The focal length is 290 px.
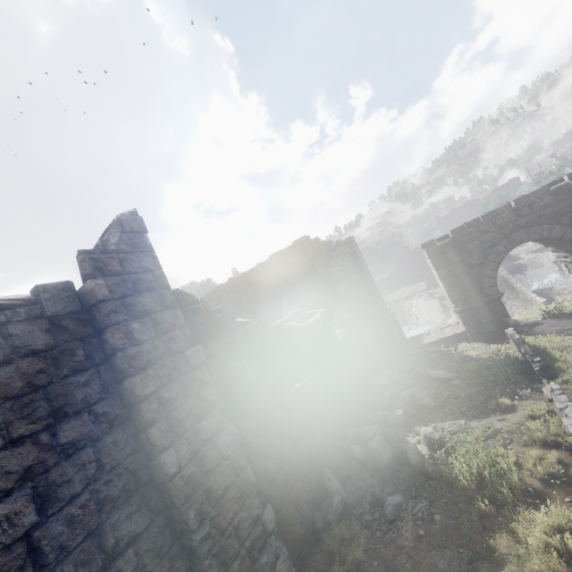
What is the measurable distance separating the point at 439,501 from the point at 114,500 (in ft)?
17.0

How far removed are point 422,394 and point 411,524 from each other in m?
4.72

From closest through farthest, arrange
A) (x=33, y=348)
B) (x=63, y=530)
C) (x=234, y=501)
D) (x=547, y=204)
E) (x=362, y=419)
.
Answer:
1. (x=63, y=530)
2. (x=33, y=348)
3. (x=234, y=501)
4. (x=362, y=419)
5. (x=547, y=204)

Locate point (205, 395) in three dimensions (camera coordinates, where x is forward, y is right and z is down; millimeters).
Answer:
(4625, -1308, 1771)

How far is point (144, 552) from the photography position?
11.1 feet

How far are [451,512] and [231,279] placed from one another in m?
19.0

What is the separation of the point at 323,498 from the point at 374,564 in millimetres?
1844

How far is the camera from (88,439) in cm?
343

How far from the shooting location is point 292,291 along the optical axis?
19828mm

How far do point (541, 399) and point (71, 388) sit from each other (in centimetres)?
964

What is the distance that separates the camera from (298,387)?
7.29m

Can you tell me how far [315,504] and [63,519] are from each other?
4.77m

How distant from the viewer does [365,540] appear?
4887 millimetres

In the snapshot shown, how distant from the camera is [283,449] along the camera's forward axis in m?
5.90

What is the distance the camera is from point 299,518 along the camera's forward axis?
552 cm

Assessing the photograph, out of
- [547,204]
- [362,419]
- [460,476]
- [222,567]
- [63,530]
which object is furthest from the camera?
[547,204]

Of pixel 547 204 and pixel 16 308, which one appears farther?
pixel 547 204

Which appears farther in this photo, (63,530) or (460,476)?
(460,476)

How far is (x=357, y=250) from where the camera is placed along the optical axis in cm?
1772

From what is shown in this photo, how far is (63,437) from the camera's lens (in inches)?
128

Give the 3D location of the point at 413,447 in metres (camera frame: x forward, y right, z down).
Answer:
(6.32, 2.81, 3.56)

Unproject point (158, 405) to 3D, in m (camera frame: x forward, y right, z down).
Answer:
(3.95, -1.76, 1.65)

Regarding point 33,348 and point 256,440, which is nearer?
point 33,348
